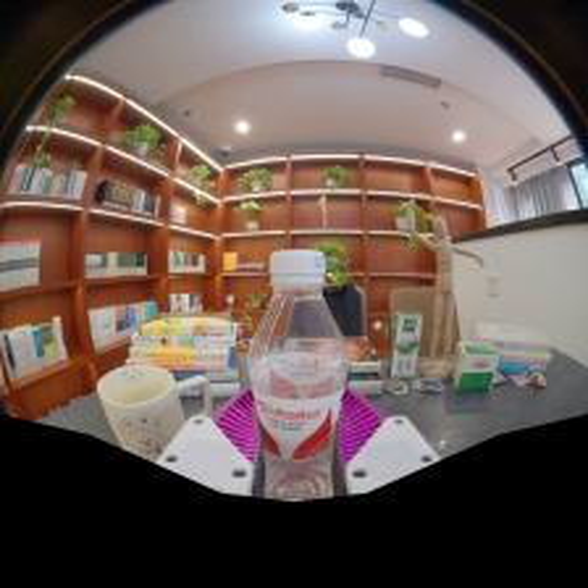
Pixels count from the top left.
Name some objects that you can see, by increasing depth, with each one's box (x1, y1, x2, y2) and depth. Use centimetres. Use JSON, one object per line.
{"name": "white mug", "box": [97, 365, 213, 462], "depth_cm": 13.6}
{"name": "green white box", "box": [454, 341, 499, 391], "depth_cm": 29.7}
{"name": "wooden mannequin figure", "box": [407, 200, 483, 381], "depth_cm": 38.5}
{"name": "green white box", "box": [388, 312, 423, 378], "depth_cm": 40.5}
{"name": "book", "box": [344, 336, 381, 375], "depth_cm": 42.1}
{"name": "office chair", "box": [388, 286, 459, 357], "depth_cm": 97.2}
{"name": "green potted plant", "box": [118, 123, 168, 165], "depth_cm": 106.0}
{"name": "green potted plant", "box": [186, 165, 210, 186], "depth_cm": 194.8}
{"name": "green potted plant", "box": [396, 202, 433, 249], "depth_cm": 197.8}
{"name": "green potted plant", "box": [323, 165, 349, 189], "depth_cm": 217.0}
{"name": "green potted plant", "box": [312, 239, 349, 286], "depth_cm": 220.5}
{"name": "green potted plant", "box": [239, 168, 273, 192], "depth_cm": 228.1}
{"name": "green potted plant", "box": [234, 200, 262, 231], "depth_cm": 234.1}
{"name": "green potted plant", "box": [244, 291, 268, 310], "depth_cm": 251.1}

